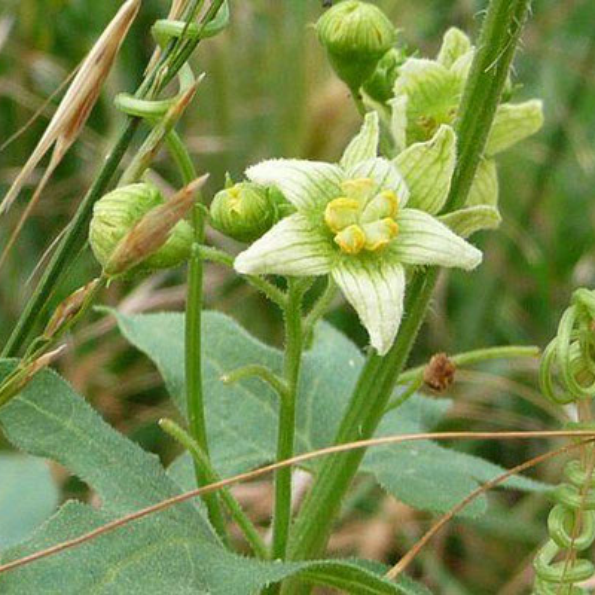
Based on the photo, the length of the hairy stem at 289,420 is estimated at 0.019m.
